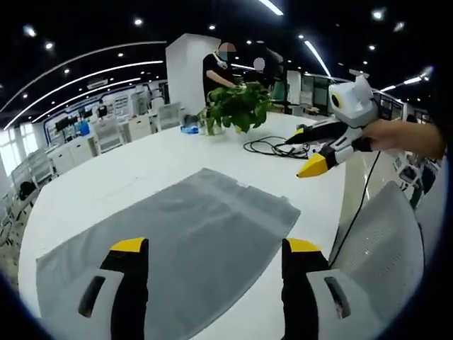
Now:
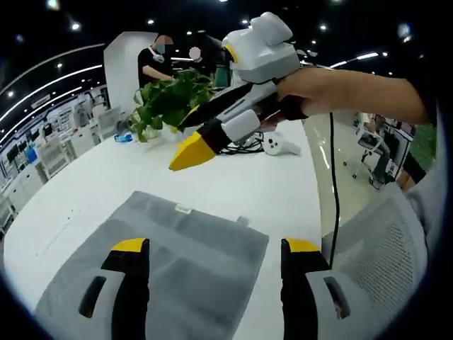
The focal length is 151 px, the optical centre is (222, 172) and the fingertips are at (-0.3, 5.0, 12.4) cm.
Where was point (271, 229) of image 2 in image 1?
[304, 207]
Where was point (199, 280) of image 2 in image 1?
[247, 228]
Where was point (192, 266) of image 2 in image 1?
[243, 219]
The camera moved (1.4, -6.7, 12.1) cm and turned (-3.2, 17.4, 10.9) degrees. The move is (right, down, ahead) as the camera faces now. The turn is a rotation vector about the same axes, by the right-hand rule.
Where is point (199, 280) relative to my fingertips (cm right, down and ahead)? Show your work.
Match in image 1: (247, 228)
Lens distortion: too large to triangulate
Depth by eye: about 18.1 cm
Right of the camera: about -3.3 cm
Down from the camera: about 16.1 cm
Offset = (right, down, depth) - fingertips = (-3.3, 16.1, 18.1) - (-0.3, 5.0, 12.4) = (-3.0, 11.1, 5.7) cm
Between the fingers? no
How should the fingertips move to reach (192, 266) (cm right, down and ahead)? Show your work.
Match in image 1: (243, 219)
Lens distortion: too large to triangulate
Depth by eye: about 20.1 cm
Right of the camera: about -4.8 cm
Down from the camera: about 14.9 cm
Offset = (right, down, depth) - fingertips = (-4.8, 14.9, 20.1) - (-0.3, 5.0, 12.4) = (-4.5, 9.9, 7.7) cm
Between the fingers? no
